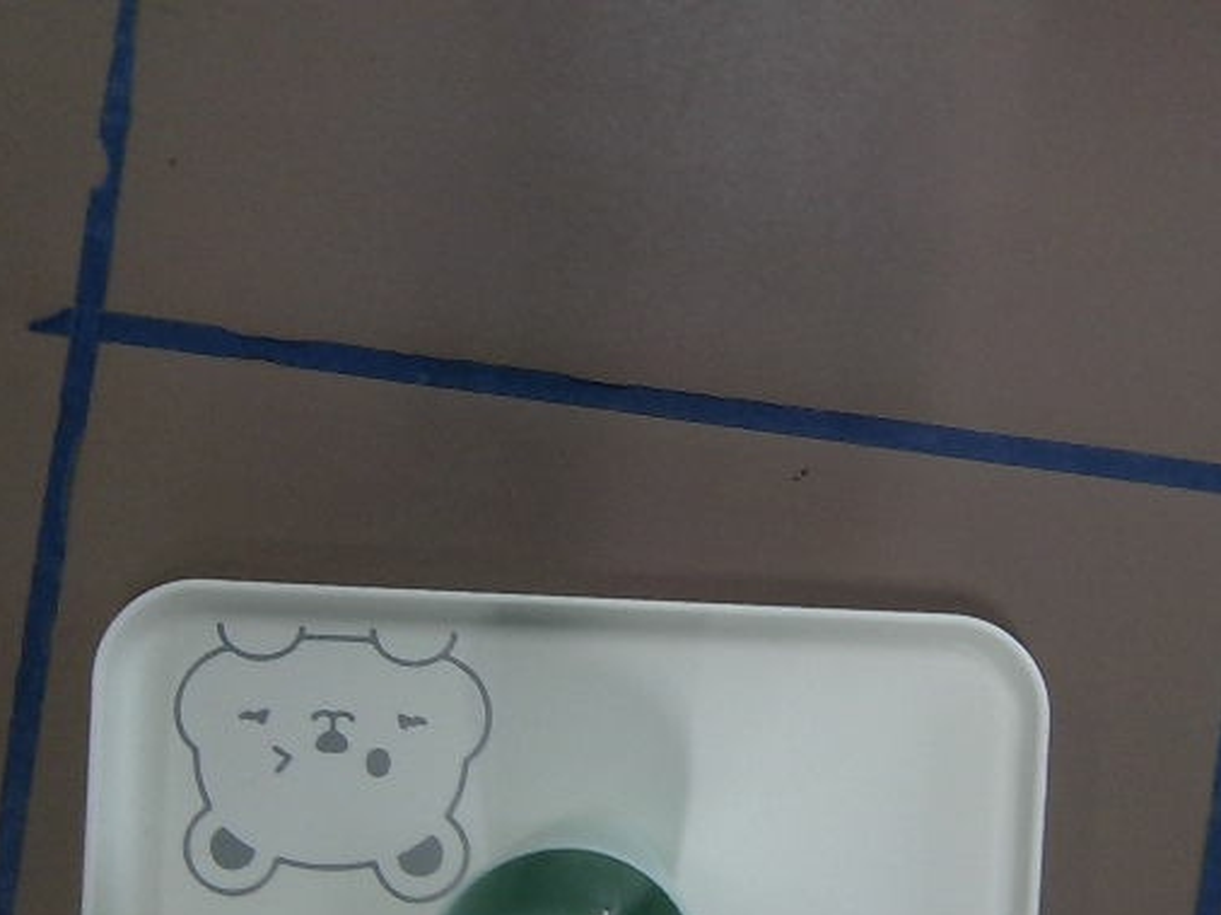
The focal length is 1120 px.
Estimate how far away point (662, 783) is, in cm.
37.1
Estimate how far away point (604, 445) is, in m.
0.37
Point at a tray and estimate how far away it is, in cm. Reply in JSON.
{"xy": [833, 771], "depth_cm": 37.2}
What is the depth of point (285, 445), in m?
0.37
